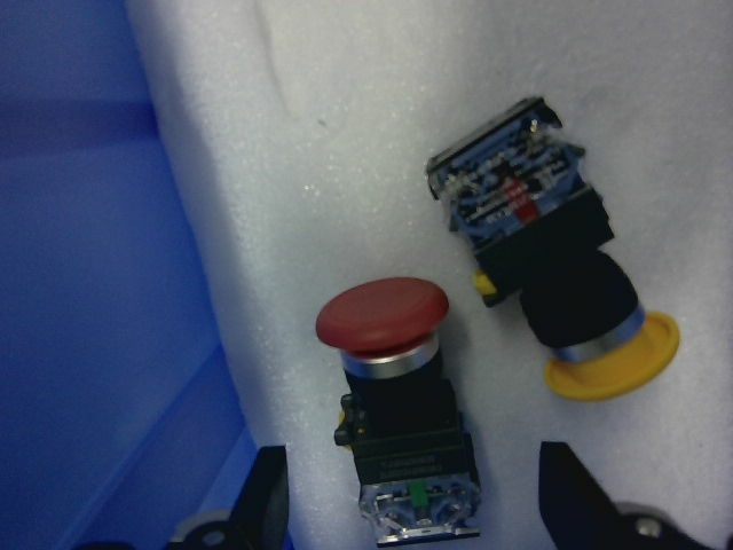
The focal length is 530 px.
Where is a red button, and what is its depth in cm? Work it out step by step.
Pixel: (385, 315)
Endpoints: (316, 330), (447, 304)
Span in the image = sqrt((447 - 316)**2 + (330 - 304)**2) = 134 px
Physical span ~ 4.3 cm
Depth = focal length * physical span / span in the image = 530 * 4.3 / 134 = 17.0 cm
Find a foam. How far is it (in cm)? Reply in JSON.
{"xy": [306, 111], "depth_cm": 17.7}
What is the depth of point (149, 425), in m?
0.15
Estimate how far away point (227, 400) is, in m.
0.20
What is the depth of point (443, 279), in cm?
19.1
